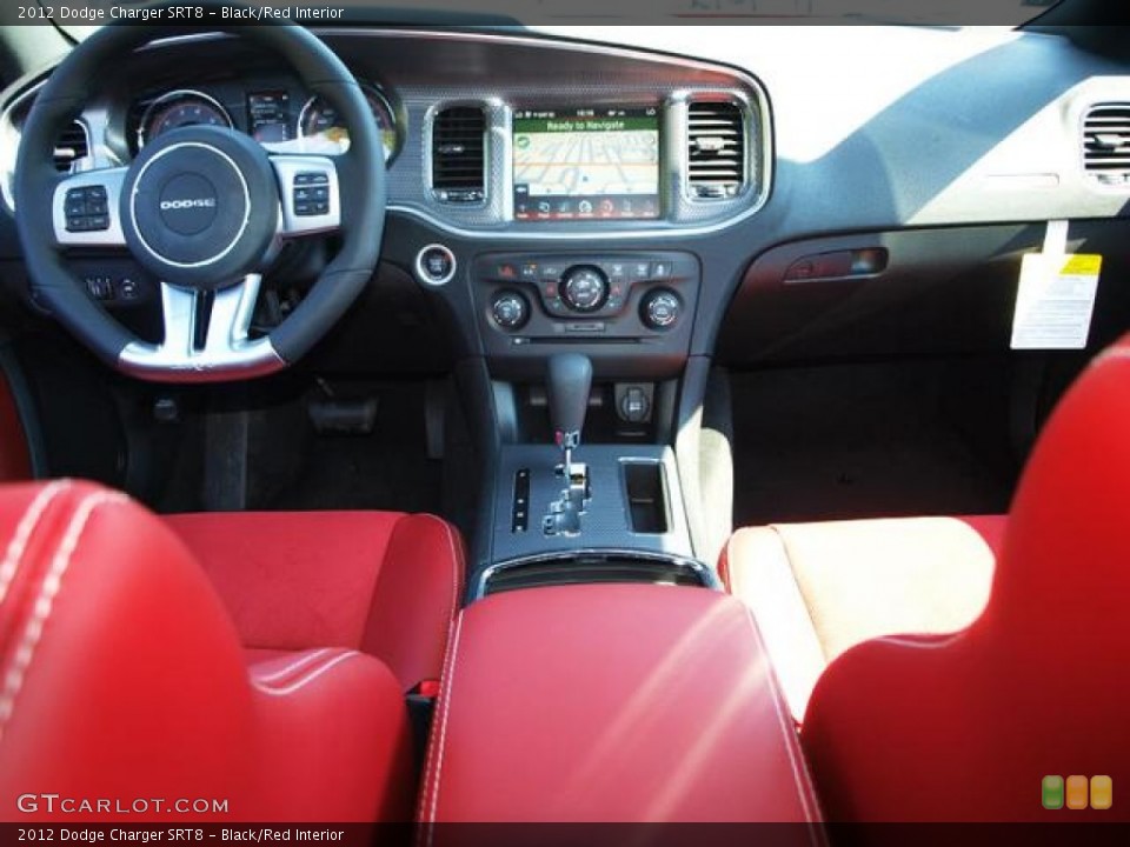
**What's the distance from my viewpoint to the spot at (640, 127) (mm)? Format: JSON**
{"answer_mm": 1745}

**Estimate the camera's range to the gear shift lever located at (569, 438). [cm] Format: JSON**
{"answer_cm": 171.2}

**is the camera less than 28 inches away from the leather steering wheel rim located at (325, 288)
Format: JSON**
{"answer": false}

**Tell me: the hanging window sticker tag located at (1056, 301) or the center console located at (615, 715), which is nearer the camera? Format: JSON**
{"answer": "center console"}

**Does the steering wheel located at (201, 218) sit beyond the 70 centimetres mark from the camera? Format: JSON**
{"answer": true}

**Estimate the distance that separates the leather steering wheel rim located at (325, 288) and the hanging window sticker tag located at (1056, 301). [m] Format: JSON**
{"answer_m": 0.885}

